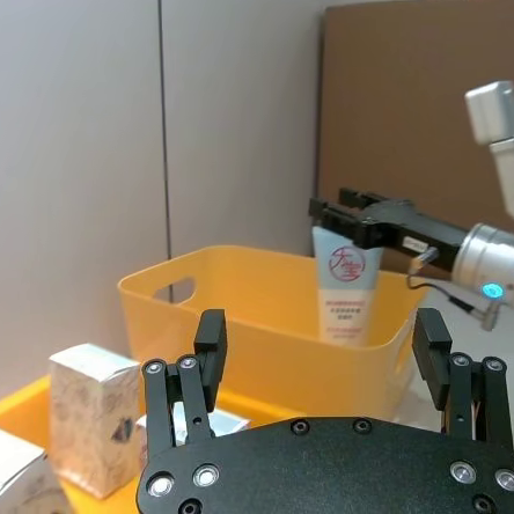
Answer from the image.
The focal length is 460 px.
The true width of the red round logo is 1.5 inches.
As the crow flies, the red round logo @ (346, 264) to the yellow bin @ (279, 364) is 5.6 inches.
